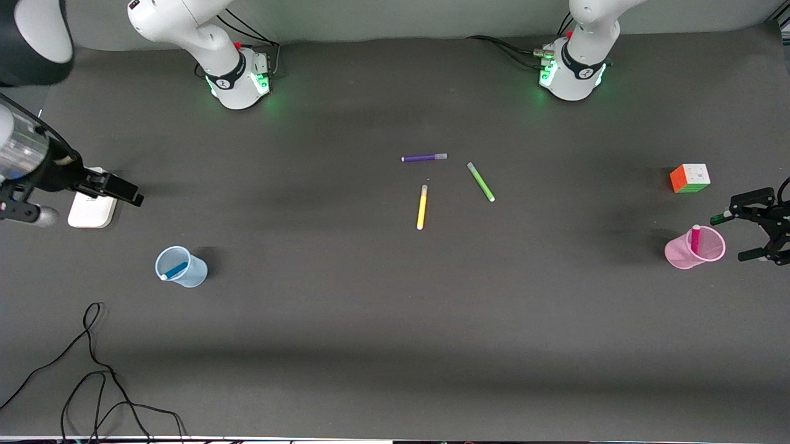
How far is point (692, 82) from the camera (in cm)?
123.2
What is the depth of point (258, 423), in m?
0.95
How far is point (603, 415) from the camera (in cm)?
92.5
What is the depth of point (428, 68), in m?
1.28
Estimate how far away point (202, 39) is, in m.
1.03
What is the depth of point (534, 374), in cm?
96.2
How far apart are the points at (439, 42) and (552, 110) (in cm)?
42.7
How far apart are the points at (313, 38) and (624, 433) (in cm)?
142.3
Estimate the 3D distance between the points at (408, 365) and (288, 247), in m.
0.45
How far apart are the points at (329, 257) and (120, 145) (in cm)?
76.3
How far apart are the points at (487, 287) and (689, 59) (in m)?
0.99
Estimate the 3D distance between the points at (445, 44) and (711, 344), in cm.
111.1
